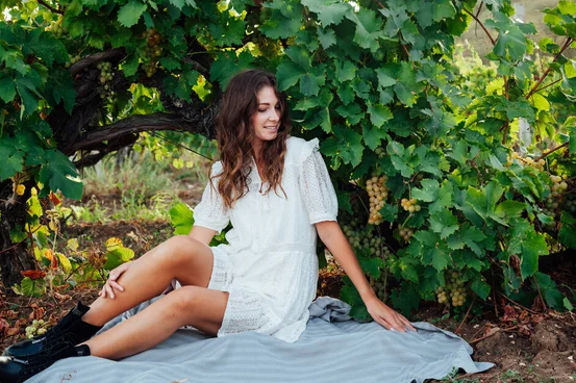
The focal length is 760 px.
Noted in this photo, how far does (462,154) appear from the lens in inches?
118

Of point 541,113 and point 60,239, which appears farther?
point 60,239

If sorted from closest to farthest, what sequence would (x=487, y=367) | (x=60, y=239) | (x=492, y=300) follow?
(x=487, y=367), (x=492, y=300), (x=60, y=239)

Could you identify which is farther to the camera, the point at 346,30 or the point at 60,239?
the point at 60,239

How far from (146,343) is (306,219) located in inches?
33.1

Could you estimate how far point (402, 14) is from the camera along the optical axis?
9.72 ft

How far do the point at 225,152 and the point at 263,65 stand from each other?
1.46ft

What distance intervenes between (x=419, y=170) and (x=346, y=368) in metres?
0.81

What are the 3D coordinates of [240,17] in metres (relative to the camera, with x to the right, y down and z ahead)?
(-0.21, -0.78, 3.39)

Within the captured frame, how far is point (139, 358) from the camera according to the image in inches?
116

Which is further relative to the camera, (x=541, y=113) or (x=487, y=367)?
(x=541, y=113)

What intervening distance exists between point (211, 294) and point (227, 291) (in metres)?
0.10

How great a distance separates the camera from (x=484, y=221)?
287cm

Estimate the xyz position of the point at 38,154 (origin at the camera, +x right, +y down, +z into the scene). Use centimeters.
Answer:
(-105, -16, 321)

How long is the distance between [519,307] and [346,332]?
2.35 feet

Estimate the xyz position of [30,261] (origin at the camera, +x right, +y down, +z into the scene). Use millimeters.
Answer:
(-1365, 373, 4033)

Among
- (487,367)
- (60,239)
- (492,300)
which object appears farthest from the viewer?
(60,239)

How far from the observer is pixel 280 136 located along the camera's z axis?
3199 millimetres

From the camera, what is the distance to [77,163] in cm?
434

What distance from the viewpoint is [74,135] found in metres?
3.72

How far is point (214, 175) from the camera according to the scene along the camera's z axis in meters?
3.37

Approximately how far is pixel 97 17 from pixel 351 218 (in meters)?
1.41

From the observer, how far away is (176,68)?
134 inches
